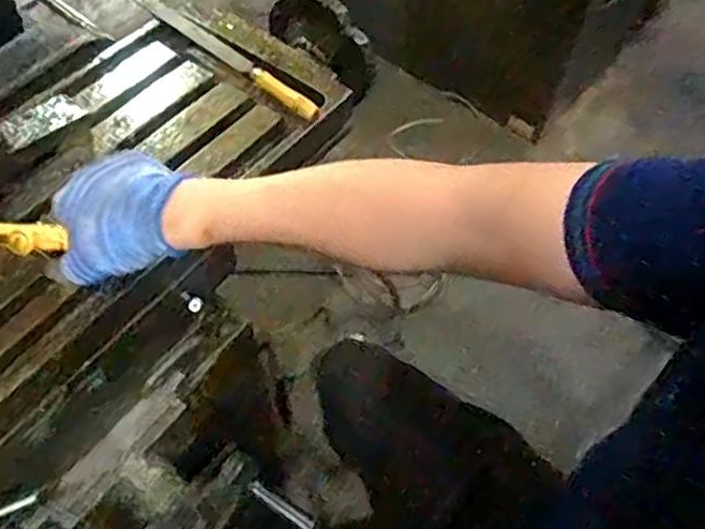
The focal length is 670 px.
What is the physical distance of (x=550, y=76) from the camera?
6.027ft

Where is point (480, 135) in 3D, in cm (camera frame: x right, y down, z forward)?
(36.7, -37.0, 190.6)

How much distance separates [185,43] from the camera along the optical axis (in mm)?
733

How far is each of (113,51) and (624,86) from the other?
156.1 cm

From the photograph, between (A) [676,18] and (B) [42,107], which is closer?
(B) [42,107]

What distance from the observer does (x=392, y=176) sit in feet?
1.393

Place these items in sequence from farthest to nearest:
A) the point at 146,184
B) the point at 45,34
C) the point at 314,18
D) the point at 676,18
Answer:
the point at 676,18, the point at 314,18, the point at 45,34, the point at 146,184

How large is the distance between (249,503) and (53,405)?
0.229 m

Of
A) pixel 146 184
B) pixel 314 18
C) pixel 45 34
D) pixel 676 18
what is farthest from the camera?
pixel 676 18

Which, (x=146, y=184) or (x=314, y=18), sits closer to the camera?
(x=146, y=184)

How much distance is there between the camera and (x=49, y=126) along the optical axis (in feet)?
1.938

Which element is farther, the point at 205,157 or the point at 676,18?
the point at 676,18

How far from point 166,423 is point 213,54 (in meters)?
0.391

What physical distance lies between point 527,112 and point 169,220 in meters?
1.636

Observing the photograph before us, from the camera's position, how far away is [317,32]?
778mm

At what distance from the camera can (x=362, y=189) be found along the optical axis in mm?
430

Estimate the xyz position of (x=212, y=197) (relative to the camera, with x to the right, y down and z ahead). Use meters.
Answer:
(-0.094, -0.045, 0.449)

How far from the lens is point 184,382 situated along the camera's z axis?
27.78 inches

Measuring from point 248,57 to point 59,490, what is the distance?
46.2cm

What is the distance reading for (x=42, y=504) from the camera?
0.608 meters

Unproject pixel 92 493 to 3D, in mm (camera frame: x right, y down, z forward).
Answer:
(-240, 211, 623)

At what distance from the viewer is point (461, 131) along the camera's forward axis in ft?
6.357

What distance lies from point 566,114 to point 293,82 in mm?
1364
